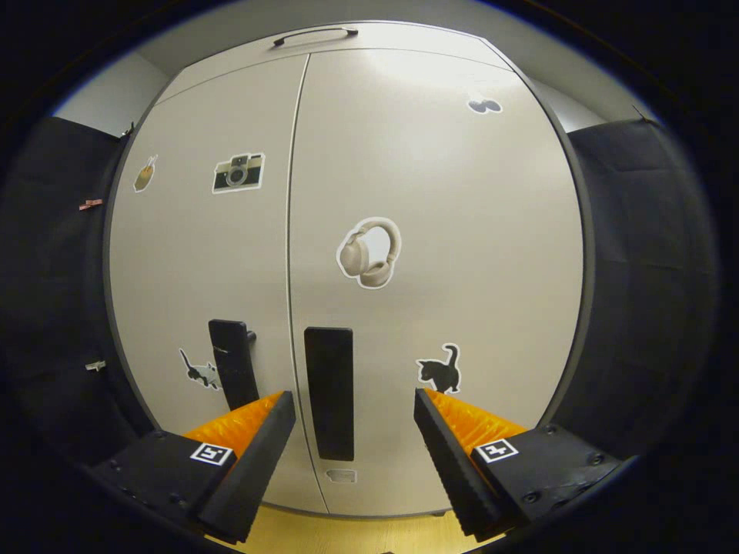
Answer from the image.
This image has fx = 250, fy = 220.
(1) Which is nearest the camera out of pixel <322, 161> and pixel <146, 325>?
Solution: Pixel <322, 161>.
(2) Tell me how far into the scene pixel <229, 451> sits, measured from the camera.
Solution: 5.9 cm.
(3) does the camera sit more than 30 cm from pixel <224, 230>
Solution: No.
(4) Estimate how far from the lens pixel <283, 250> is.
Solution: 18.1 cm.
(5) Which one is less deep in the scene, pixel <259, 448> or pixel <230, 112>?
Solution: Pixel <259, 448>.
